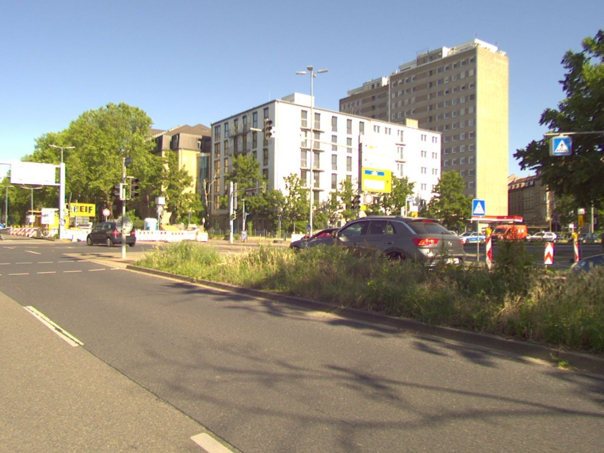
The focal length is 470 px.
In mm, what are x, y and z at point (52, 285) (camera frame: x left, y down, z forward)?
(6012, 1387, 10840)

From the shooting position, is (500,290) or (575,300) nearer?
(575,300)

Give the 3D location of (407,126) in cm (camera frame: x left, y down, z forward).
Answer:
(-1747, -1644, 8029)

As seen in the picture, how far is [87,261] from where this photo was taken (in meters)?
19.0

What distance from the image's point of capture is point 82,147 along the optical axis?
72704 millimetres

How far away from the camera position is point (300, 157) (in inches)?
2598

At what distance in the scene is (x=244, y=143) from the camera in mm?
69593

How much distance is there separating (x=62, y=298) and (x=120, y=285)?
2320mm

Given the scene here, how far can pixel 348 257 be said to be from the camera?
9.72m

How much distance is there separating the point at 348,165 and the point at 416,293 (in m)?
65.5

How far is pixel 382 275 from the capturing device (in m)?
8.39

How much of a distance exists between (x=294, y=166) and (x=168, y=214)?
19.8 meters

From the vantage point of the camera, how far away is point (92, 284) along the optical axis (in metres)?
11.3

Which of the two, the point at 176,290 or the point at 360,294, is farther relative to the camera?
the point at 176,290

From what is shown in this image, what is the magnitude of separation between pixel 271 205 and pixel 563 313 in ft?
186

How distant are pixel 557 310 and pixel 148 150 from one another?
7510 cm

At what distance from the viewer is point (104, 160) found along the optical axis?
224 ft

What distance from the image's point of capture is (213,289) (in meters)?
10.2

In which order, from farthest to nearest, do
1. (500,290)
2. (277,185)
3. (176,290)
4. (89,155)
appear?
1. (89,155)
2. (277,185)
3. (176,290)
4. (500,290)

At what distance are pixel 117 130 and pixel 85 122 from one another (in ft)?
17.3

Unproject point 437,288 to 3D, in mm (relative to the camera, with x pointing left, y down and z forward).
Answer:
(-1976, 882, 7137)

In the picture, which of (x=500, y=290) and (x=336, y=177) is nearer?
(x=500, y=290)

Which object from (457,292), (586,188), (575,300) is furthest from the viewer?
(586,188)
